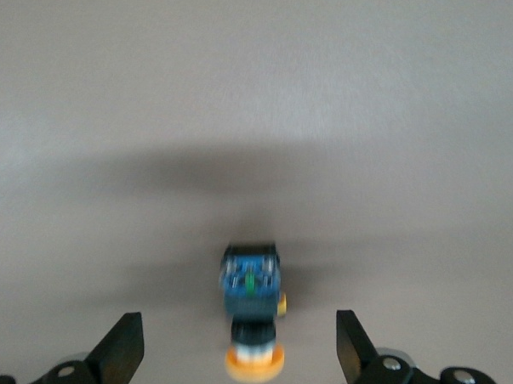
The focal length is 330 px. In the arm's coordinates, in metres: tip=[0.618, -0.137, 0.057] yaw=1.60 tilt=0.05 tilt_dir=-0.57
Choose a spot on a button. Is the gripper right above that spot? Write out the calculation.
Button: pixel (252, 312)
Spot straight below the gripper: (244, 288)
Gap right in the image ≈ 0.004 m
Gap up in the image ≈ -0.016 m
Image right, in the arm's axes = (cos(yaw), sin(yaw)) = (cos(1.60), sin(1.60)) = (-0.029, 1.000)
Image up, in the arm's axes = (-sin(yaw), cos(yaw)) = (-1.000, -0.029)
Move = gap right · image right + gap up · image up = 0.004 · (-0.029, 1.000) + (-0.016) · (-1.000, -0.029) = (0.016, 0.004) m
Goal = tip + move = (0.618, -0.137) + (0.016, 0.004) = (0.634, -0.133) m
Length of the move = √(0.016² + 0.004²) = 0.016 m
Lined up (within 0.02 m)? 0.016 < 0.02, so yes
